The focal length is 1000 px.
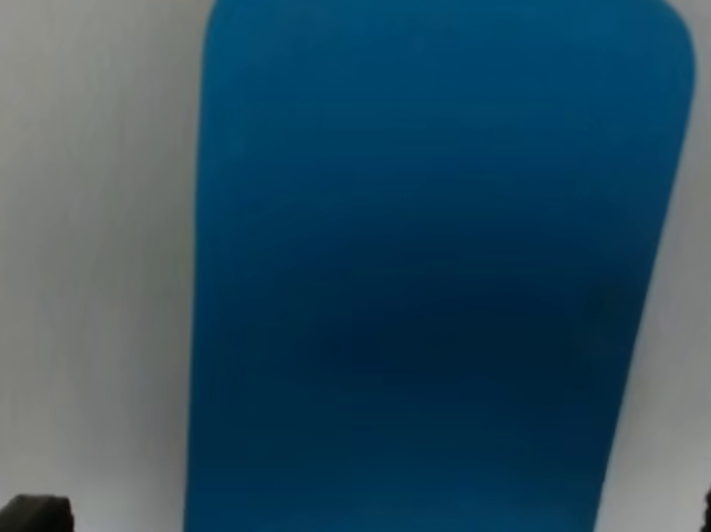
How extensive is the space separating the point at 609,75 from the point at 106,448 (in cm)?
8.0

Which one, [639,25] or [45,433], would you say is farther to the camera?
[45,433]

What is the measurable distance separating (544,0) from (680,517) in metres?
0.084

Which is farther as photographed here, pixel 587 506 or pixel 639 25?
pixel 587 506

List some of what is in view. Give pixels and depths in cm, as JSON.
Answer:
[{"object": "eraser", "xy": [427, 304], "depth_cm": 12.1}]

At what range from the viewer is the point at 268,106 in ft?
0.364

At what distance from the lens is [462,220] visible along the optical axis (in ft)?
0.386

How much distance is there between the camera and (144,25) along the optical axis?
11.2 centimetres

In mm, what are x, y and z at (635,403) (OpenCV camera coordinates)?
(40, 20, 143)

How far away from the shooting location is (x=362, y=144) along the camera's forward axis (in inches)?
4.46

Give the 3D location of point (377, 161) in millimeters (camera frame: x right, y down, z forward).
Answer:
(3, -12, 114)

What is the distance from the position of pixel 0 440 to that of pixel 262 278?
0.044 m

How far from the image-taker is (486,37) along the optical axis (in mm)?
110

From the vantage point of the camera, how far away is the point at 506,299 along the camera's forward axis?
4.81 inches

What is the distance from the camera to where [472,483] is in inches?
5.18

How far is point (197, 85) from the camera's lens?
11.5cm

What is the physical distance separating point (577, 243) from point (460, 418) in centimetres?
2.7
